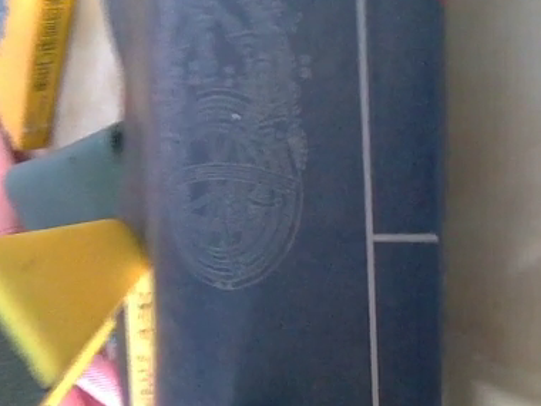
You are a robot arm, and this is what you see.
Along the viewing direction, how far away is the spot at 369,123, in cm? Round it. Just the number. 8
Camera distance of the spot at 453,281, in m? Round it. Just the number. 0.10
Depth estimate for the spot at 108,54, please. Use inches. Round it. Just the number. 8
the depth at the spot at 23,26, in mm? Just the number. 232
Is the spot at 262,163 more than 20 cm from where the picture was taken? nope
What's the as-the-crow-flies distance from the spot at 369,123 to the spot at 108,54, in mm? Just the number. 149
